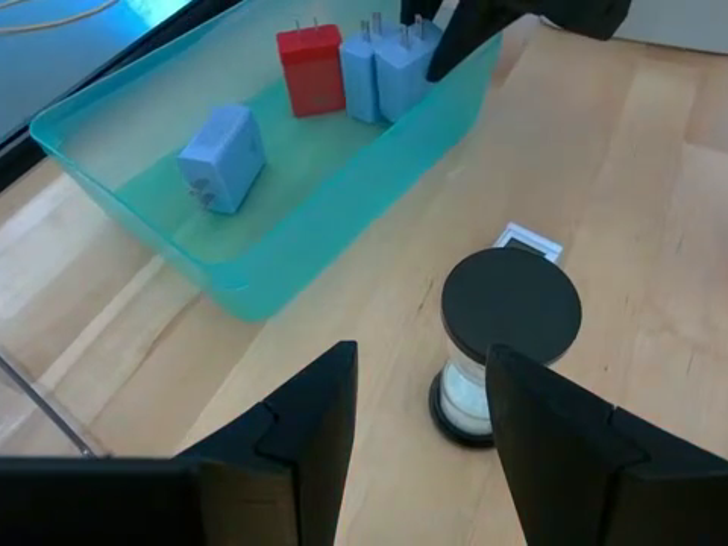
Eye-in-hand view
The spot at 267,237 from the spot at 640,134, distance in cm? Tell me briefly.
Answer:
Roughly 28.9 cm in a straight line.
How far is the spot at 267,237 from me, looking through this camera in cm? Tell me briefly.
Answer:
Looks like 23.5 cm.
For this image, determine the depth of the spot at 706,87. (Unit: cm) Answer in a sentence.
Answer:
The depth is 38.1 cm.
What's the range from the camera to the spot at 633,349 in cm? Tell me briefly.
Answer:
Close to 25.7 cm.
